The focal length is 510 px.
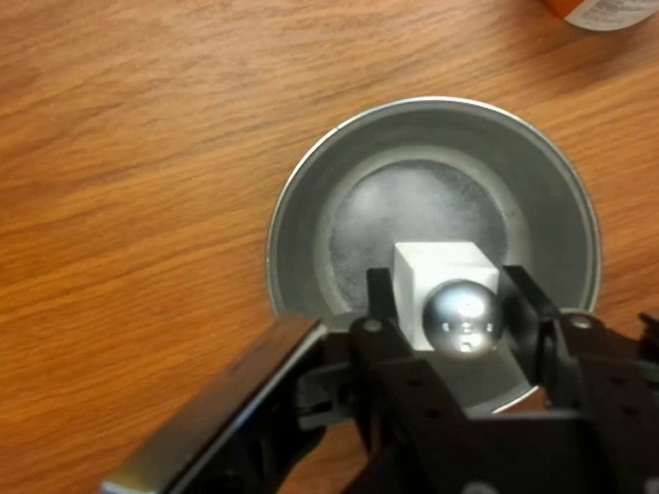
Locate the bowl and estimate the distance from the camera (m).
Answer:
[294, 273], 0.197 m

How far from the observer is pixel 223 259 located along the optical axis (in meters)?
0.235

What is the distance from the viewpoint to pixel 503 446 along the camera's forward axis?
0.082m

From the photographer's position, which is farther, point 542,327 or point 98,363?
point 98,363

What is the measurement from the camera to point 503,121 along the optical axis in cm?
17.1

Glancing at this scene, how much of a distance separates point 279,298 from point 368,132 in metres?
0.068

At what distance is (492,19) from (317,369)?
0.175m

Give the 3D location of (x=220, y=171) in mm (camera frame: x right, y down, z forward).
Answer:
(-48, -33, 231)

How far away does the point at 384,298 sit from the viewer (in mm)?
141

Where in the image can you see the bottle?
[607, 8]

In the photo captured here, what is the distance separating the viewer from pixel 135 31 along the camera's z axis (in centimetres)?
22.8

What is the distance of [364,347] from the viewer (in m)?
0.114

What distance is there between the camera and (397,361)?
102 millimetres

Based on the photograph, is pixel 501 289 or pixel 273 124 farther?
pixel 273 124

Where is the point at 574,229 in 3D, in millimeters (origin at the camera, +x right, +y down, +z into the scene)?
(88, -6, 180)

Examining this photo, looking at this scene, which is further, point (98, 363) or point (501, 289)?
point (98, 363)

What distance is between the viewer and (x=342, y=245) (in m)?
0.220

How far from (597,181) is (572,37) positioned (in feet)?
0.204
